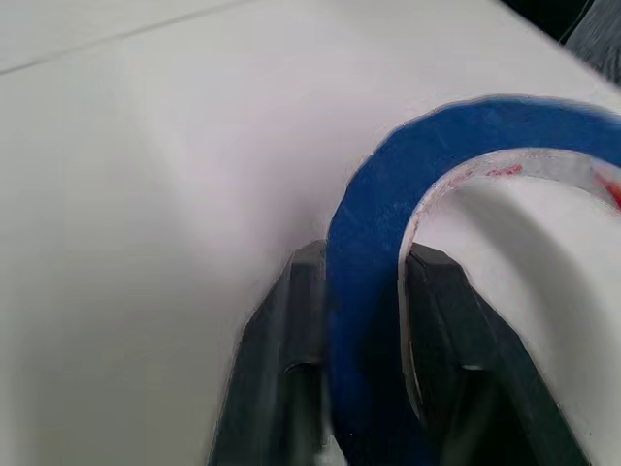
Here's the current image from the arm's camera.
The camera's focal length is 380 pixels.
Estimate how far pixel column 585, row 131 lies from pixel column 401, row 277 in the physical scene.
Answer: 7.0 cm
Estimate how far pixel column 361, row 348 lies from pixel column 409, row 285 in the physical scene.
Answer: 1.6 cm
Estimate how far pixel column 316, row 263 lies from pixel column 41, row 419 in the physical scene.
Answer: 8.4 cm
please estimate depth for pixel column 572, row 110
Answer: 10.4 cm
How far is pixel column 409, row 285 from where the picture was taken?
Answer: 7.9 cm
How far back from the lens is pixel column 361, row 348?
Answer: 7.5 cm
